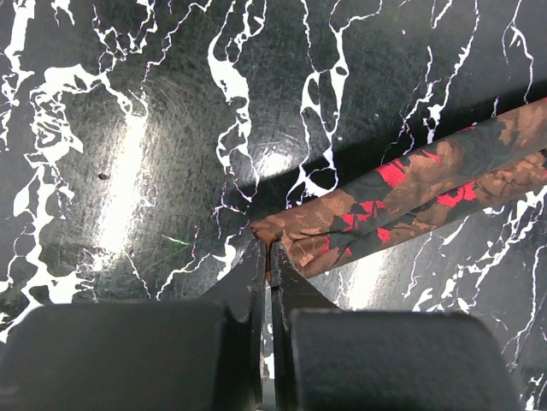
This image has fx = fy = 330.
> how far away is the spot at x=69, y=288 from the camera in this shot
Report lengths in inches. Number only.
7.4
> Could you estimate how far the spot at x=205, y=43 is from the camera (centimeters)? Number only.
17.4
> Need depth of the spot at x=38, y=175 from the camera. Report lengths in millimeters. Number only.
172
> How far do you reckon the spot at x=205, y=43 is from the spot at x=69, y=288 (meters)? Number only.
0.155
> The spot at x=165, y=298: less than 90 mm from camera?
nope
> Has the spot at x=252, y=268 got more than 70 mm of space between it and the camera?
yep
